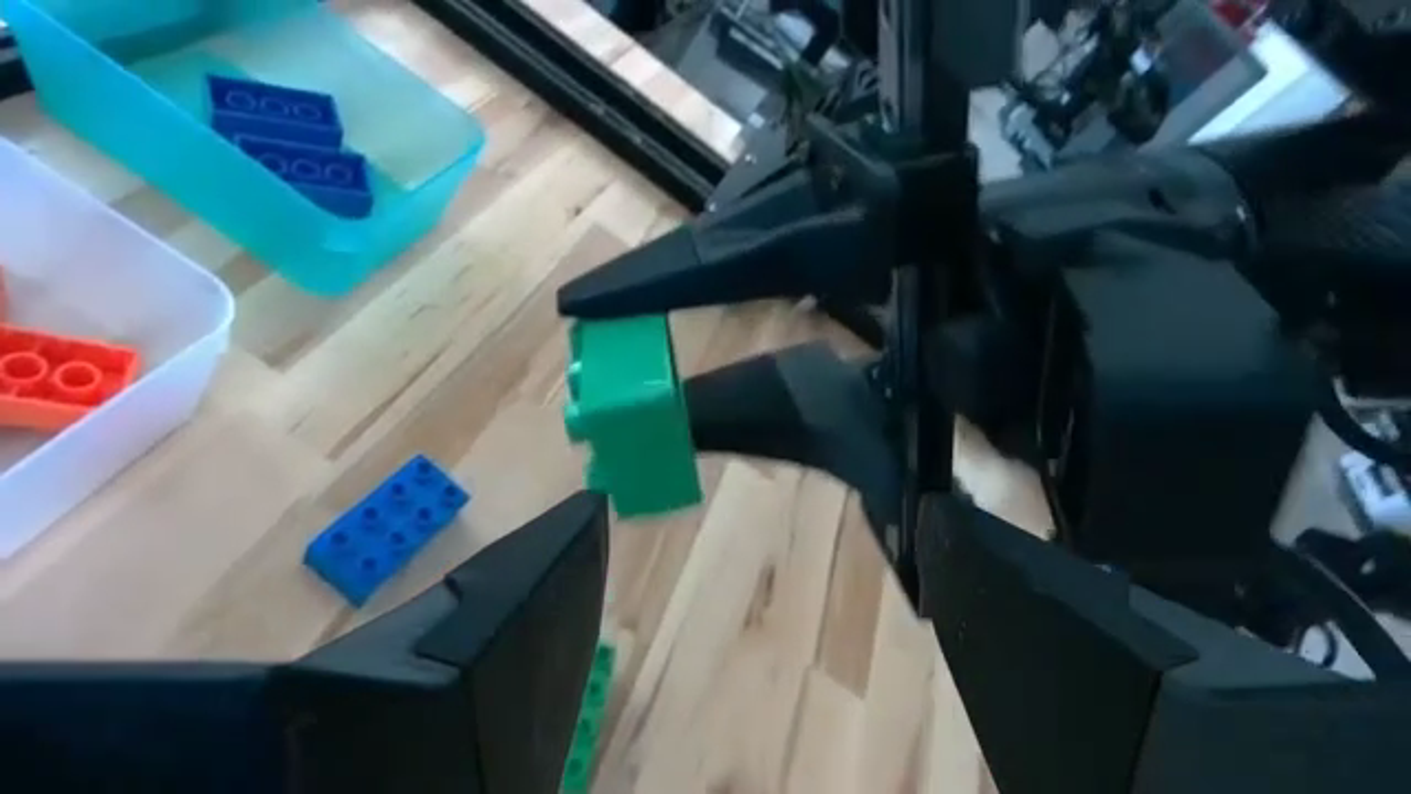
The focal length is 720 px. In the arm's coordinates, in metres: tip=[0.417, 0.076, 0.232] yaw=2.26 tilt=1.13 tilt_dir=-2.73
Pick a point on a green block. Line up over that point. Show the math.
Green block: at (629, 413)
Spot straight below the gripper: below the picture
Error right in the picture: about -0.018 m
Error up in the picture: about 0.030 m
Picture right, in the arm's axes = (cos(yaw), sin(yaw)) = (cos(2.26), sin(2.26)) = (-0.636, 0.772)
Picture up, in the arm's axes = (-sin(yaw), cos(yaw)) = (-0.772, -0.636)
Move = error right * picture right + error up * picture up = -0.018 * (-0.636, 0.772) + 0.030 * (-0.772, -0.636) = (-0.012, -0.033) m
Goal = tip + move = (0.417, 0.076) + (-0.012, -0.033) = (0.405, 0.043) m
Distance to move = sqrt((-0.012)^2 + (-0.033)^2) = 0.035 m
Already lined up (within 0.02 m)? 0.035 >= 0.02, so no
